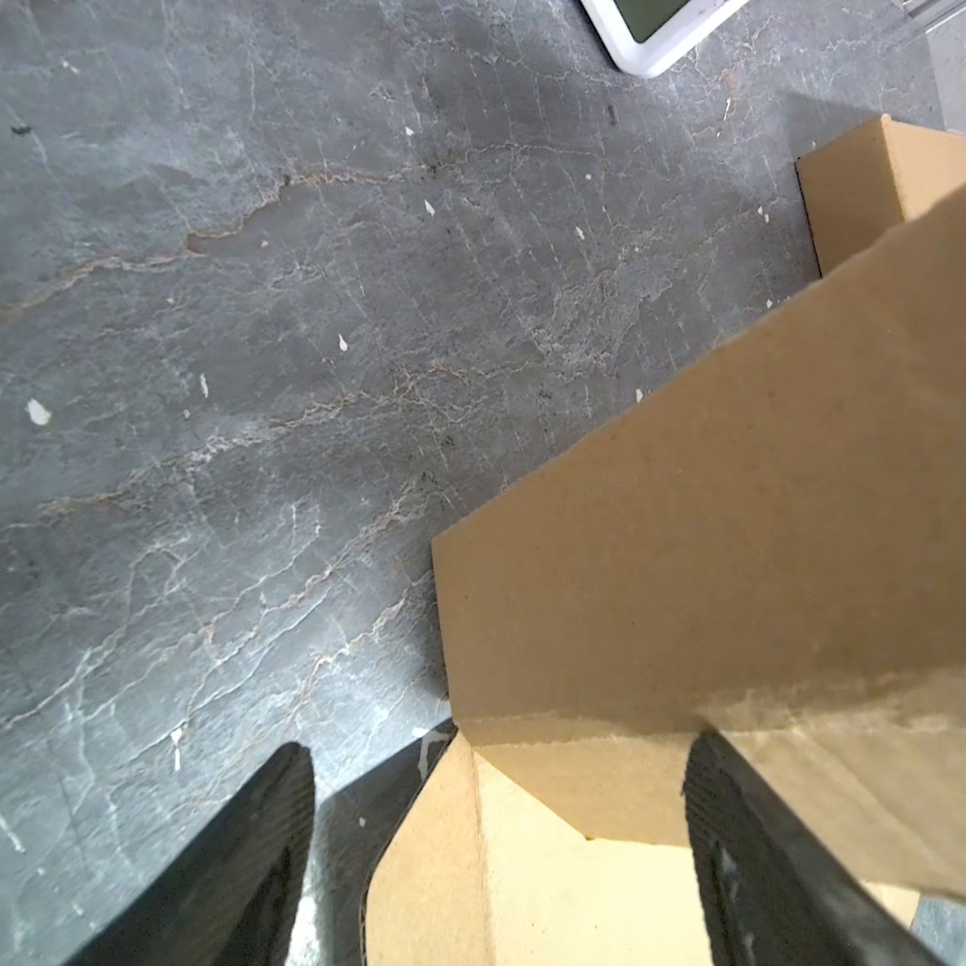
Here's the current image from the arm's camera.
### Is the straight-line distance between the gripper's fingertips and the box at pixel (919, 548) at most 0.049 m?
No.

### Determine whether the cardboard at pixel (881, 171) lies to the left or right of the gripper fingers in image coordinates.
Right.

### What depth direction, closer to the camera or farther from it, takes the box at pixel (919, 548) to the cardboard at pixel (881, 171)?
Farther.

### In the image, to move the cardboard at pixel (881, 171) to the box at pixel (919, 548), is the direction down or up?
Down.

